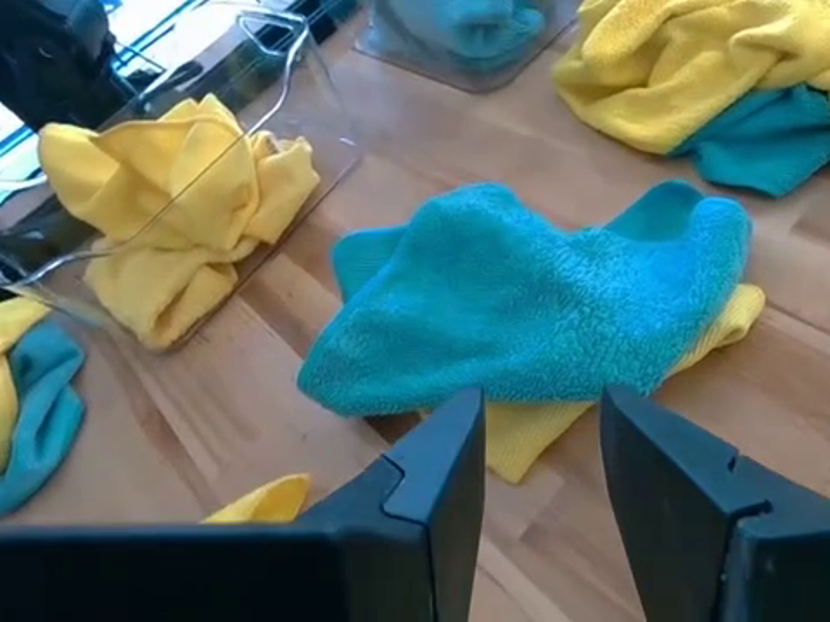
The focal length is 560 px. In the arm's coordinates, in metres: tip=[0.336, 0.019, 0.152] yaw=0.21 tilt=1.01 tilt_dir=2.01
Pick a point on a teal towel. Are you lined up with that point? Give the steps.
Teal towel: at (529, 303)
Spot straight below the gripper: (655, 565)
Offset right in the image ≈ -0.036 m
Offset up in the image ≈ 0.110 m
Image right, in the arm's axes = (cos(yaw), sin(yaw)) = (cos(0.21), sin(0.21)) = (0.978, 0.208)
Image up, in the arm's axes = (-sin(yaw), cos(yaw)) = (-0.208, 0.978)
Move = offset right × image right + offset up × image up = -0.036 × (0.978, 0.208) + 0.110 × (-0.208, 0.978) = (-0.058, 0.100) m
Target = tip + move = (0.336, 0.019) + (-0.058, 0.100) = (0.278, 0.119) m
Length of the move = √((-0.058)² + 0.100²) = 0.116 m
Lined up (within 0.02 m)? 0.116 ≥ 0.02, so no
